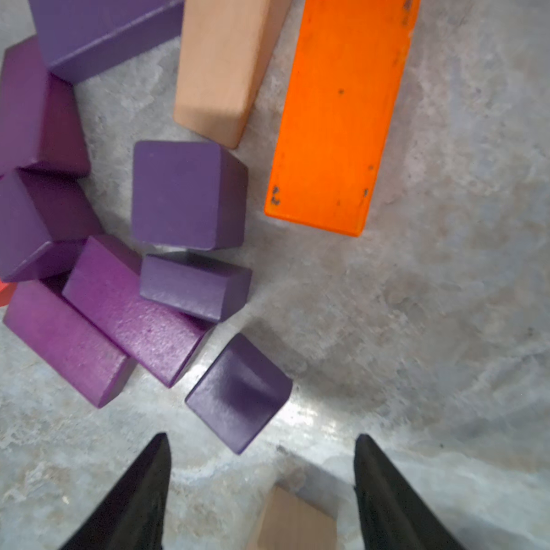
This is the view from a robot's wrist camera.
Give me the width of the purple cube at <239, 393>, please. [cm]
roughly 2.8cm
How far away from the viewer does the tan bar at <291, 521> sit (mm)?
roughly 121mm
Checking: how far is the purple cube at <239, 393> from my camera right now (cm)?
roughly 11.0cm
